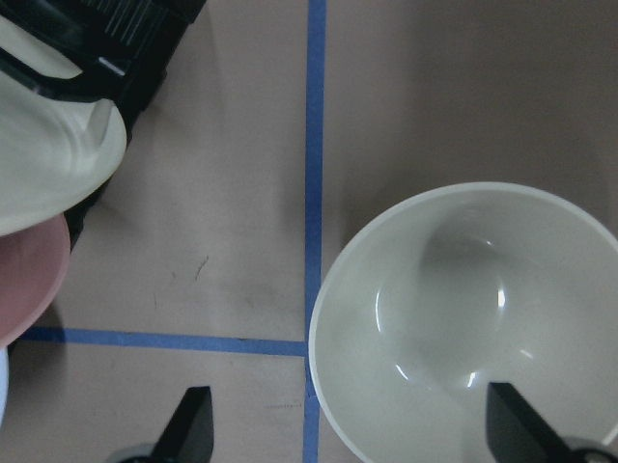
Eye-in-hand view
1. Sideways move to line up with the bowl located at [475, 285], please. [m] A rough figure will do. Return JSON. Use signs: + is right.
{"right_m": 0.08}
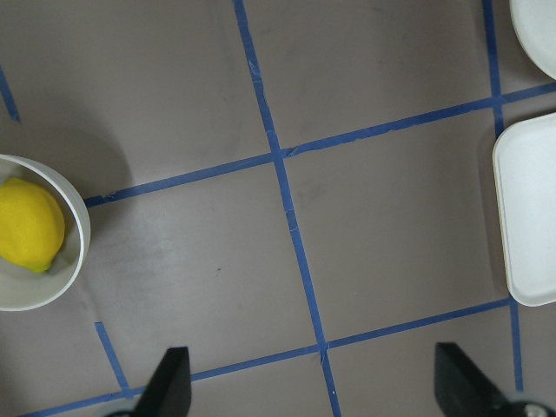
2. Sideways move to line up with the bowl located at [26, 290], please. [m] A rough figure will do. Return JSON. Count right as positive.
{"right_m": -0.27}
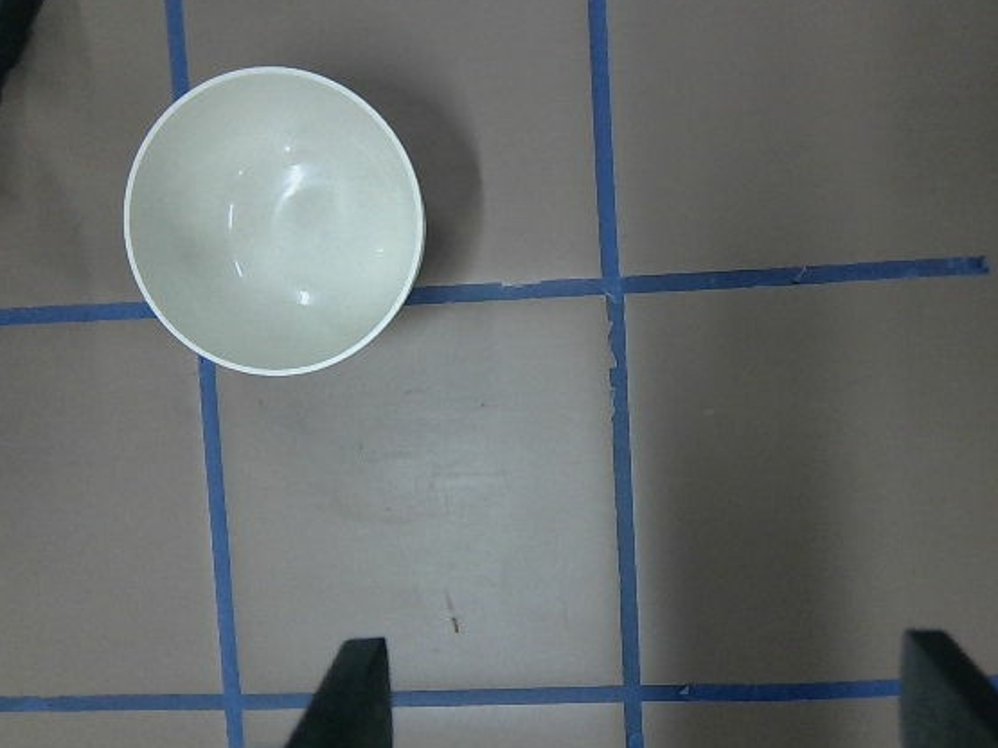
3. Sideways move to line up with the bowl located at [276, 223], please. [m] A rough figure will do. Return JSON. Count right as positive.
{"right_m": -0.18}
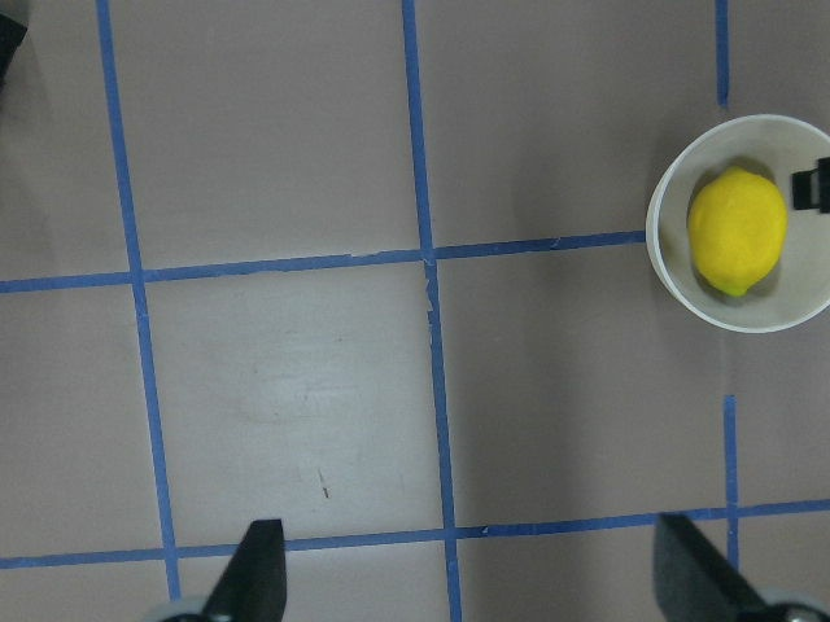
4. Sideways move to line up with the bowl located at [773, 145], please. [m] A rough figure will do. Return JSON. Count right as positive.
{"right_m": 0.25}
